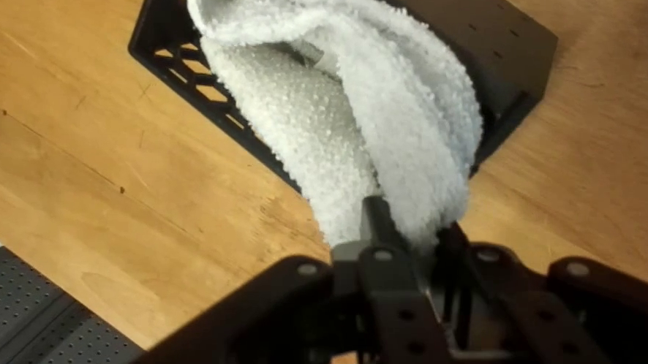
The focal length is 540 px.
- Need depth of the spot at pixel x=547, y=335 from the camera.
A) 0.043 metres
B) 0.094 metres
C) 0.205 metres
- B
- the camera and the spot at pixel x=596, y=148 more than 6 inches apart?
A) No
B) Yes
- B
